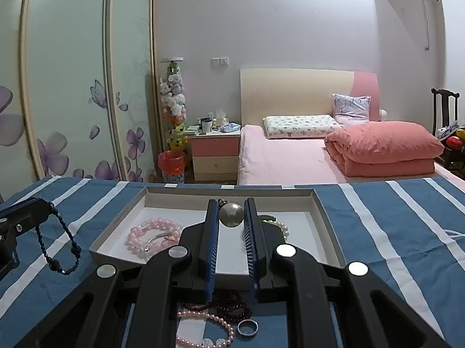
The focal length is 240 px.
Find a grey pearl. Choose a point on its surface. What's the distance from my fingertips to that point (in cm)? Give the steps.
Where the fingertips would meet: at (233, 211), depth ~ 12.9 cm
Grey pearl: at (230, 213), depth ~ 11.7 cm
Forward = object depth - fingertip depth = 11.7 - 12.9 = -1.2 cm
Right of the fingertips ~ -0.1 cm
Down from the fingertips ~ -0.3 cm
Total distance = sqrt(forward**2 + right**2 + down**2) = sqrt((-1.2)**2 + (-0.1)**2 + (-0.3)**2) = 1.2 cm
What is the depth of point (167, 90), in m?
2.122
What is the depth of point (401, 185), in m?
0.443
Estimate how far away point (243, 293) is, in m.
0.232
